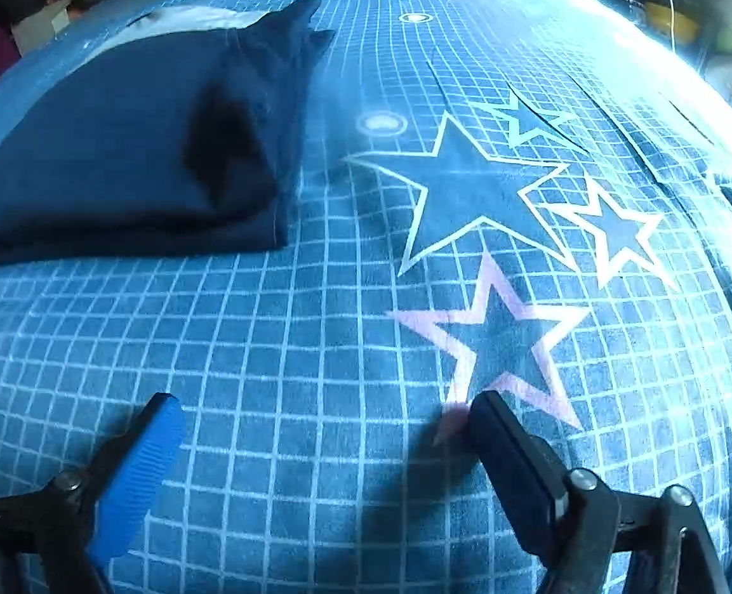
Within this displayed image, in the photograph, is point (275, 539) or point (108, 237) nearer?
point (275, 539)

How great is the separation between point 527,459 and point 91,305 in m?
0.18

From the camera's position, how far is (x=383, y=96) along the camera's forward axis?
244mm

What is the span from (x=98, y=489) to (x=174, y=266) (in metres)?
0.12

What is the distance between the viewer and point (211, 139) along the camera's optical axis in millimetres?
172

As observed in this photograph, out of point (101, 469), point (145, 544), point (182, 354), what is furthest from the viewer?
point (182, 354)

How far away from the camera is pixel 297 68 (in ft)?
0.79

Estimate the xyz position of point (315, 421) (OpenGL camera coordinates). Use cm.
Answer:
(-1.6, -4.2, -12.6)

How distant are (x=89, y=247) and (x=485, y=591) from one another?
227mm

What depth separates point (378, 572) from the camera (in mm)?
100

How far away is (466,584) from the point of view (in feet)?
0.32

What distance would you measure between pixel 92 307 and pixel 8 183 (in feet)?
0.38

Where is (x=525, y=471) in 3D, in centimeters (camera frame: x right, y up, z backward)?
(4.0, -4.1, -8.3)

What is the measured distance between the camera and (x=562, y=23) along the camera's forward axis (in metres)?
0.37

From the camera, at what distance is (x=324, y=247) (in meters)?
0.17

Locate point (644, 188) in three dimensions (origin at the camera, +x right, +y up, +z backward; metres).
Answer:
(0.172, 0.067, -0.188)

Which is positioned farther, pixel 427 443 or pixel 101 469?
pixel 427 443

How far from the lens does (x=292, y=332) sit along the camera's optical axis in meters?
0.14

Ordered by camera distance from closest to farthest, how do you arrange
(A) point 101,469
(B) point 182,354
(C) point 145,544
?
(A) point 101,469
(C) point 145,544
(B) point 182,354

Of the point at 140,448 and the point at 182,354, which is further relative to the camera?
the point at 182,354

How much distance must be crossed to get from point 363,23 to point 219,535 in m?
0.46

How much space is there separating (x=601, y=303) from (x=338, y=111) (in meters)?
0.19

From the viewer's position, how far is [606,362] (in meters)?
0.14
